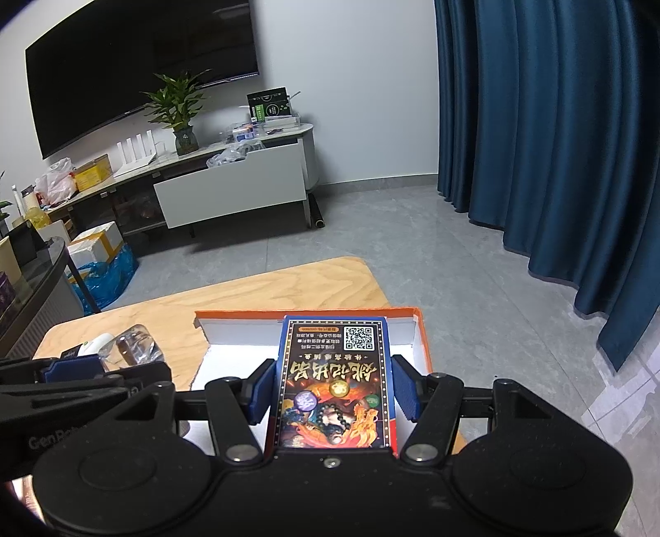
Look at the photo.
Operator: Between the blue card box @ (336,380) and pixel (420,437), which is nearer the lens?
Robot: Pixel (420,437)
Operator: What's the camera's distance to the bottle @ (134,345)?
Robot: 0.15 m
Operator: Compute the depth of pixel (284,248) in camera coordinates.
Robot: 1.27 m
